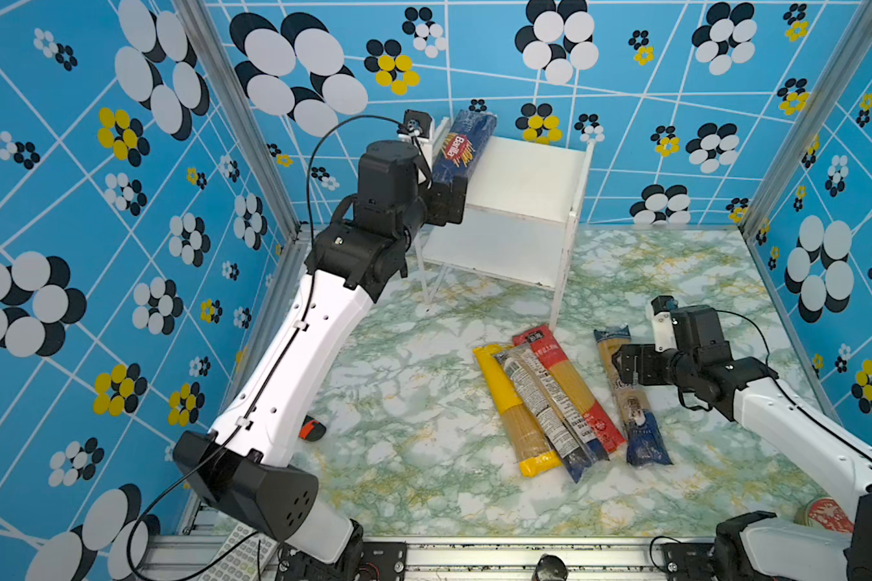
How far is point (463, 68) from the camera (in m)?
0.947
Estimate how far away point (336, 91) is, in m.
0.983
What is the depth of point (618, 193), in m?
1.191
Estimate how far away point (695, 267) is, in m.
1.146
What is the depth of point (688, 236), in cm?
121.0
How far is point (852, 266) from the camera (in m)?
0.915
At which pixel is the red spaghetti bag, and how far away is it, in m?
(538, 340), 0.978 m
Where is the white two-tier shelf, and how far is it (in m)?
(517, 220), 0.788 m
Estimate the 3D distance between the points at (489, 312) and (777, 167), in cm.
73.8
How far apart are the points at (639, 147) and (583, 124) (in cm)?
14.9
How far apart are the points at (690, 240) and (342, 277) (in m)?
0.977
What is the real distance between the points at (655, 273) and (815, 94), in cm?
47.9
